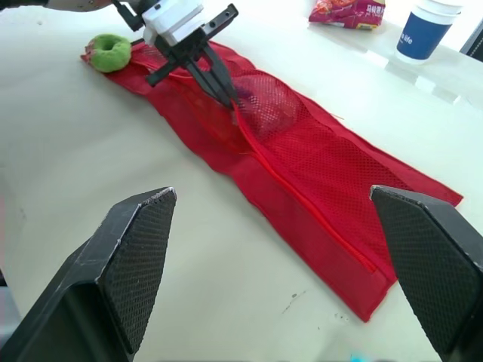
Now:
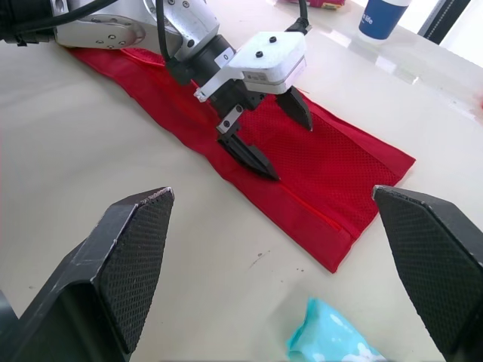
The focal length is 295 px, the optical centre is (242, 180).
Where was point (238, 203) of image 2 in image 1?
[266, 235]
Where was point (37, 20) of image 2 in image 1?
moved
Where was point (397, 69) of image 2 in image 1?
[437, 89]
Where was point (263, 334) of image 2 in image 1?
out of view
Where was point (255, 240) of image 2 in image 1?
[282, 278]
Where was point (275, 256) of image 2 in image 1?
[304, 296]
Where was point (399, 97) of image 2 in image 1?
[441, 122]
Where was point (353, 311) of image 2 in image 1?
out of view
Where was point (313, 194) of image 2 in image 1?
[347, 228]
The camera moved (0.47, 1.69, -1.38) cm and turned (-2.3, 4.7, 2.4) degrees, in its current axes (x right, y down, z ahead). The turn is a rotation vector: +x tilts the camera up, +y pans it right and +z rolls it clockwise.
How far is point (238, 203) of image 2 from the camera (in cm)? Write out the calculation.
Match in image 1: (266, 235)
Lens distortion: small
Without the rotation = (266, 235) rotated by (2.3, -4.7, -2.4) degrees = (244, 222)
Shift in y = 222 - 203 = 19 px
Pixels from centre = 222 - 180 = 42 px
Depth = (focal length × move down - pixels from centre × move ahead) / shift = (295 × 1.69 - 42 × (-1.38)) / 19 = (498.55 - (-57.96)) / 19 = 556.51 / 19 = 29.3 cm
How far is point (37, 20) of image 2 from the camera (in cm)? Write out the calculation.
Match in image 1: it moved, so can't triangulate
Depth by eye ≈ 22.3 cm
